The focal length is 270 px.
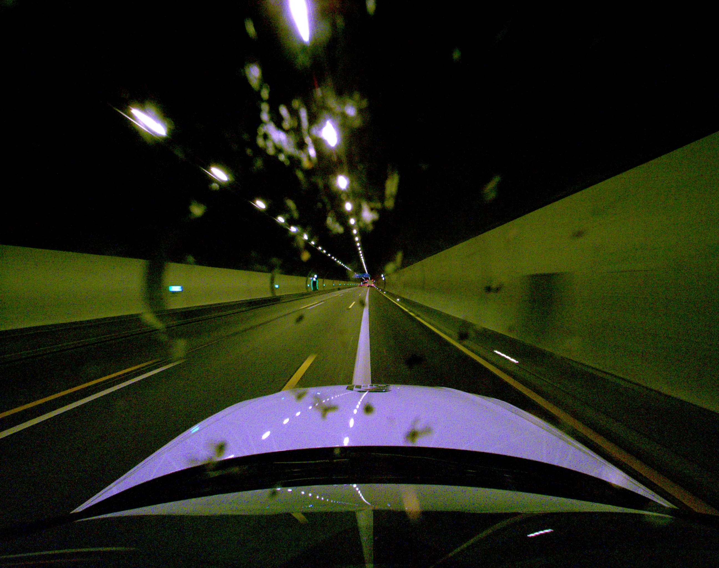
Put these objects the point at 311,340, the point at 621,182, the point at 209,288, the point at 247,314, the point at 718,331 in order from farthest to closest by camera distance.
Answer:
the point at 209,288 > the point at 247,314 > the point at 311,340 > the point at 621,182 > the point at 718,331

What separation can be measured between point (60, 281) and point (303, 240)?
24.8m

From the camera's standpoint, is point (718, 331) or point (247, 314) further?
point (247, 314)

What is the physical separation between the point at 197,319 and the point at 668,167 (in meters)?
14.3

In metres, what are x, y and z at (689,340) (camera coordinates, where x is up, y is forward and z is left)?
(-0.68, 3.19, -3.85)

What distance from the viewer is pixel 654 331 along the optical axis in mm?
3592

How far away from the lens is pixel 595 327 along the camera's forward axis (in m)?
4.51

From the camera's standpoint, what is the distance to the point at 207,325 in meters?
10.2

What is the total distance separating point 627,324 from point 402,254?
2111cm

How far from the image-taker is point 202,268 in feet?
67.8

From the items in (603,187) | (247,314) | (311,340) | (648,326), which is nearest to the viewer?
(648,326)

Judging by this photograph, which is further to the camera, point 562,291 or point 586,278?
point 562,291

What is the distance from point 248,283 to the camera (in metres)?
29.1

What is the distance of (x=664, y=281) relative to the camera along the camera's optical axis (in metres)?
3.55

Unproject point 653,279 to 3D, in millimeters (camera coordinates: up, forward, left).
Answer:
(40, 3681, -3956)

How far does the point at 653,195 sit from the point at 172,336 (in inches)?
433

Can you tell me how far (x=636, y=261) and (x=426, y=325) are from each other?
20.7 feet

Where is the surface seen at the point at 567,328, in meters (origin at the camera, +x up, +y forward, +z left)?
(-0.86, 5.07, -3.82)

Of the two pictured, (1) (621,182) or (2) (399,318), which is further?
(2) (399,318)

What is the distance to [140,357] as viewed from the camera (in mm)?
5629

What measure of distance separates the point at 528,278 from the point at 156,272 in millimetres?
19350

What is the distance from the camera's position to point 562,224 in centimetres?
528

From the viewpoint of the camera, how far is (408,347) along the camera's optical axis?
633 cm
